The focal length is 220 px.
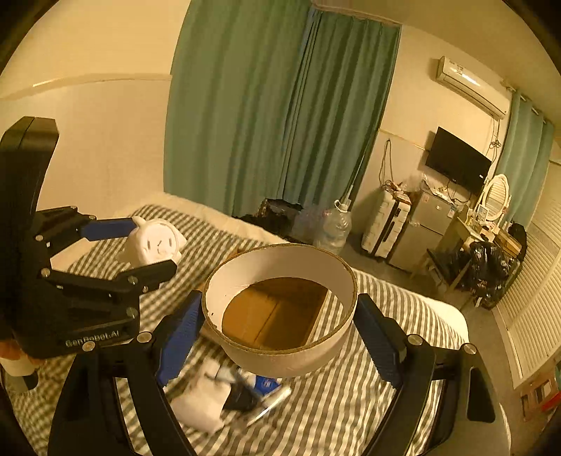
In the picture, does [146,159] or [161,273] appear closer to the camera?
[161,273]

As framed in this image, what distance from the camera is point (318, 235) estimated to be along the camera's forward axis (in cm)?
185.9

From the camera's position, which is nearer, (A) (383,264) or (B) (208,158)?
(B) (208,158)

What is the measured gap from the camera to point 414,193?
1.691m

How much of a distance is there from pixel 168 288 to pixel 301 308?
32.0cm

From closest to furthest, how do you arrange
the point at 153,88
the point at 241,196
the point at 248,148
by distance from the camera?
the point at 153,88 < the point at 248,148 < the point at 241,196

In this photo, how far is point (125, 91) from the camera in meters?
0.477

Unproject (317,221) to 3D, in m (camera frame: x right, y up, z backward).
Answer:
(0.334, 0.131, -1.963)

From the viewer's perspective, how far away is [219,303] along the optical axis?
0.122m

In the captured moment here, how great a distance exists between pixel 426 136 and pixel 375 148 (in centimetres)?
56.6

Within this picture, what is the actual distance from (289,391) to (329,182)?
7.133 feet

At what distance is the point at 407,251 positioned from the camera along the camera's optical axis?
1772 millimetres

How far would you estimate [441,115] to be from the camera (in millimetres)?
1433

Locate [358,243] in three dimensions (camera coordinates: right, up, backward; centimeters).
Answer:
(80.4, -7.3, -212.5)

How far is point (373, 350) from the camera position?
78 millimetres

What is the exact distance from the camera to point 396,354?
0.202ft

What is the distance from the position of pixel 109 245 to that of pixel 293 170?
212.0 cm
